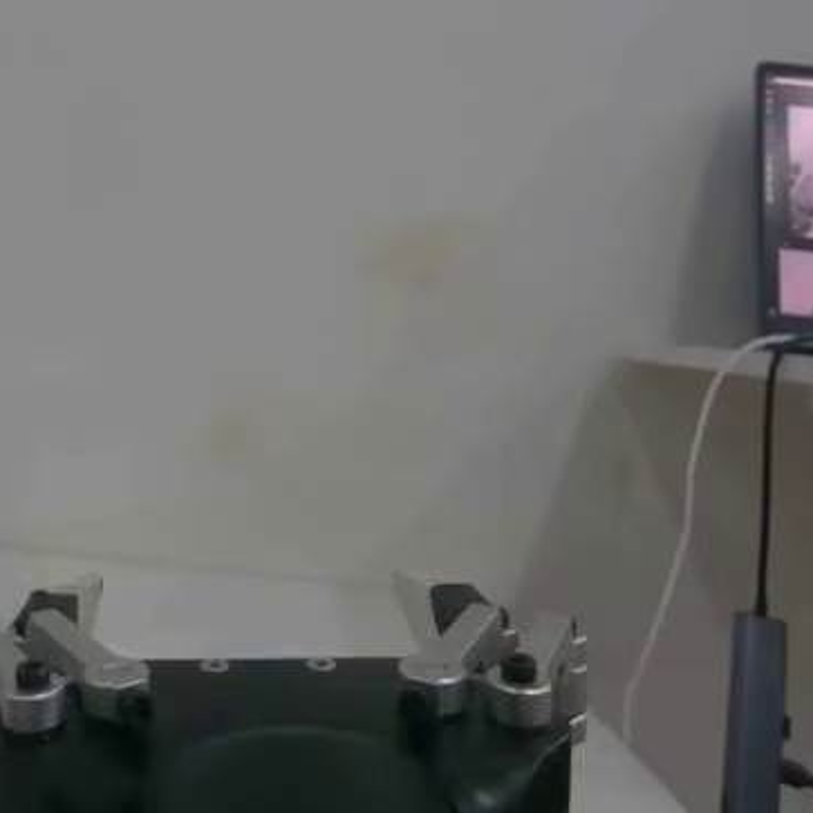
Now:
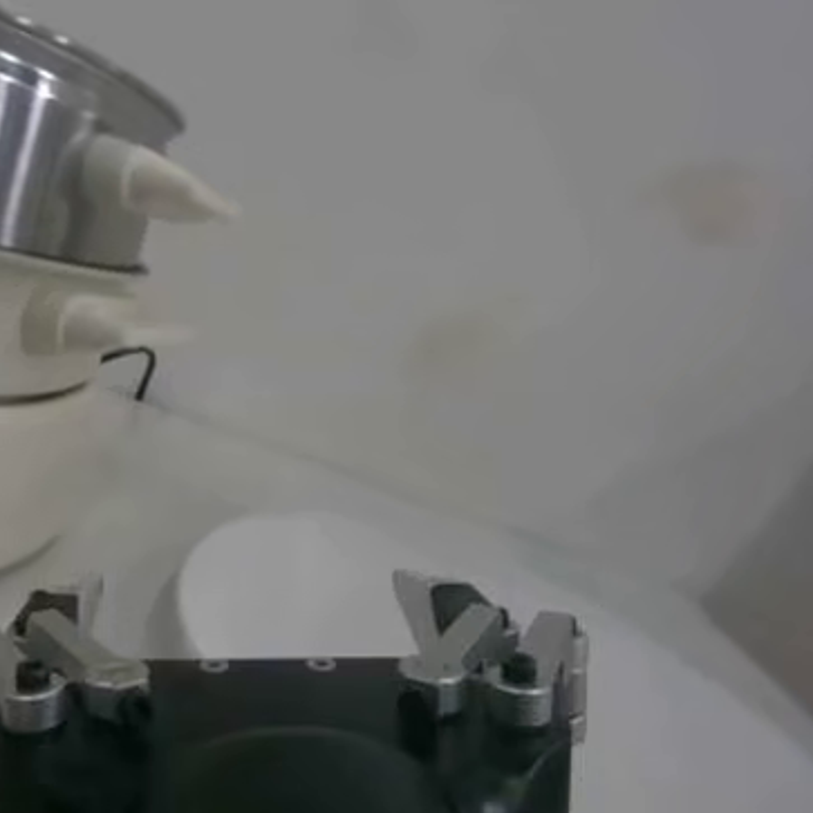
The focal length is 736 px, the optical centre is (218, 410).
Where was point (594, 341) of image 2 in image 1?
[362, 399]
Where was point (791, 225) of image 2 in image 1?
[495, 267]
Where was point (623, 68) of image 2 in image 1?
[325, 160]
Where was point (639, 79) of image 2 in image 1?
[340, 167]
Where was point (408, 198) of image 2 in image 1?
[167, 305]
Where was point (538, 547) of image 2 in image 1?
[361, 594]
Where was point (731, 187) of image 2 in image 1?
[439, 244]
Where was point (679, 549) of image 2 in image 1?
[482, 566]
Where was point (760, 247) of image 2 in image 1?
[476, 290]
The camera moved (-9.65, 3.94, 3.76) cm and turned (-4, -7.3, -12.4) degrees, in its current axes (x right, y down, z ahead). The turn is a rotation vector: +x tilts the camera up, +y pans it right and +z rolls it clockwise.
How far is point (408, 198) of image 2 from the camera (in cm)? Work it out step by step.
Match in image 1: (167, 305)
Lens distortion: small
Without the rotation = (167, 305) rotated by (4, 7.3, 12.4) degrees = (290, 254)
Shift in x = 290 - 408 = -118 px
Pixels from centre = 290 - 218 = 72 px
Depth = (focal length · move right - pixels from centre · move ahead) / shift = (736 · (-9.65) - 72 · 3.76) / (-118) = (-7102.4 - 270.72) / (-118) = -7373.12 / (-118) = 62.5 cm
